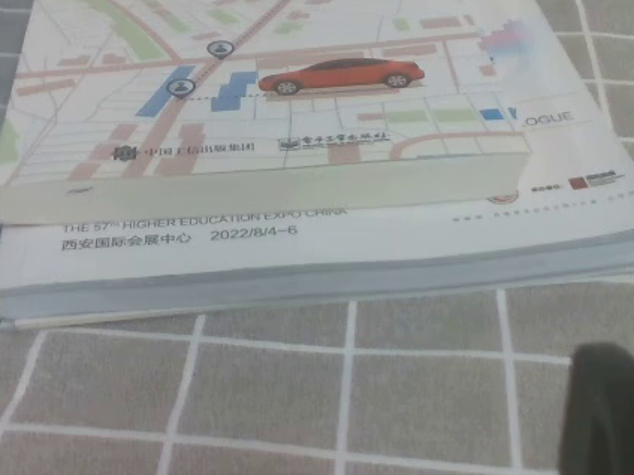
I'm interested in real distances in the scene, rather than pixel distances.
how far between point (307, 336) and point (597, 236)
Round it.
0.10 metres
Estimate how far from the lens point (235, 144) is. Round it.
0.30 metres
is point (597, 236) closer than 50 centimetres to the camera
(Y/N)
Y
